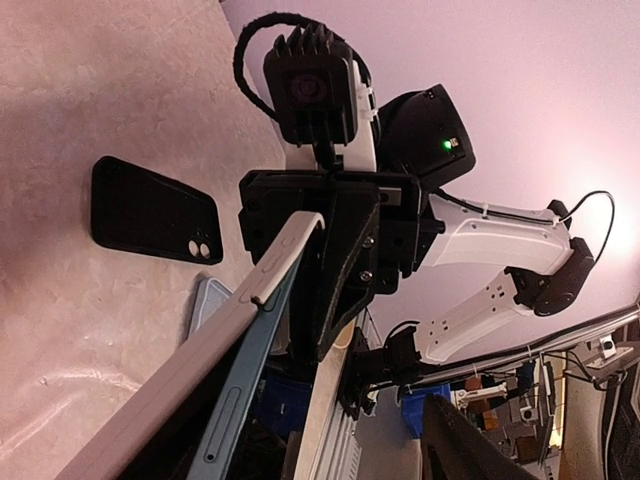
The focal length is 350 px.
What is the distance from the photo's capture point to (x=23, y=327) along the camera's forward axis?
152mm

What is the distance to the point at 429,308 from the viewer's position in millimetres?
791

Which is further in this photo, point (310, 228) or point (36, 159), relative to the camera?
point (36, 159)

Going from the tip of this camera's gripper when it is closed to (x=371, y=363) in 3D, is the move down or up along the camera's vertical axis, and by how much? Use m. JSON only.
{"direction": "down", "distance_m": 0.160}

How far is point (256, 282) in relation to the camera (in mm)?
102

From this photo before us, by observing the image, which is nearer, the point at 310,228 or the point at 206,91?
the point at 310,228

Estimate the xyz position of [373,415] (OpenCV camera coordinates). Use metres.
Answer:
(0.103, 0.344, 0.633)

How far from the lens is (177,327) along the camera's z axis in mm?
276

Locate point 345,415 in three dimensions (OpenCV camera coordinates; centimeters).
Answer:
(3.9, 28.0, 52.0)

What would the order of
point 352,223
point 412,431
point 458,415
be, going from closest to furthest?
point 458,415 < point 352,223 < point 412,431

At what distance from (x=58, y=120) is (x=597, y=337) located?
108.1cm

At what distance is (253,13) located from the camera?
0.625 metres

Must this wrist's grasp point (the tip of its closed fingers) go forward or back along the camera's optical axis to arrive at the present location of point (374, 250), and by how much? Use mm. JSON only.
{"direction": "forward", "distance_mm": 84}

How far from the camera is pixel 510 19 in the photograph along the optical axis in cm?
51.6

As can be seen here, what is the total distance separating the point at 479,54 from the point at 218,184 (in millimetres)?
532

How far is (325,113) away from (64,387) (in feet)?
0.710

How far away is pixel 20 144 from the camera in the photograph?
0.569 feet

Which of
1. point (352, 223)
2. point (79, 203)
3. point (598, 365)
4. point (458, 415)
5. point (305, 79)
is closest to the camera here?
point (458, 415)

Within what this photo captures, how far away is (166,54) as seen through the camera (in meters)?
0.363

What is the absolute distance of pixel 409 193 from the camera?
0.185 metres

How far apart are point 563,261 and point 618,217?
47.7 centimetres

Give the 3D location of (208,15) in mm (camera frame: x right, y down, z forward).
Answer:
(-192, -384, 497)

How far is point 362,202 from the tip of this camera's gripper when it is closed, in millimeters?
100

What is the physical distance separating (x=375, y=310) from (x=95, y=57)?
0.750 m

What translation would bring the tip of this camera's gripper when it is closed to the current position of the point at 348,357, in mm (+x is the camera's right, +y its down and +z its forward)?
(48, 158, 514)

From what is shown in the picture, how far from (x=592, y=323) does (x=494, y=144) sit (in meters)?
0.528
